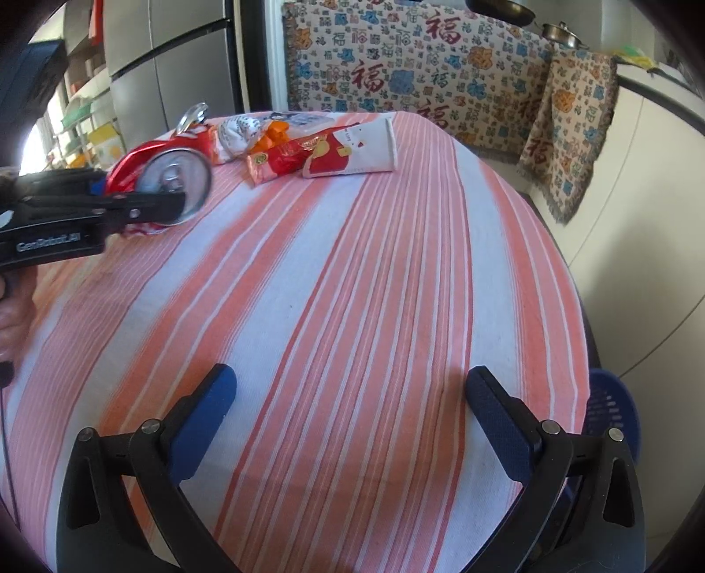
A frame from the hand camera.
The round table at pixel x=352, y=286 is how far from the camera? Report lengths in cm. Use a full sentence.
The round table at pixel x=352, y=286 sits 13.4 centimetres from the camera.

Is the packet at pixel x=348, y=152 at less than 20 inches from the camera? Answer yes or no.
yes

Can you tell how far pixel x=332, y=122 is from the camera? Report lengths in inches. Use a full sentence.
The estimated depth of pixel x=332, y=122 from the camera is 9.4 inches.

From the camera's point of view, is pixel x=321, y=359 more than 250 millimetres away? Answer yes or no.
no

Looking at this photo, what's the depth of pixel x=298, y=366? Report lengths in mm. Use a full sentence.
Pixel x=298, y=366 sits 109 millimetres from the camera.

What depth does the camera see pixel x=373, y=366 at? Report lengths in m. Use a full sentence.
In this image, the depth of pixel x=373, y=366 is roughly 0.109 metres.

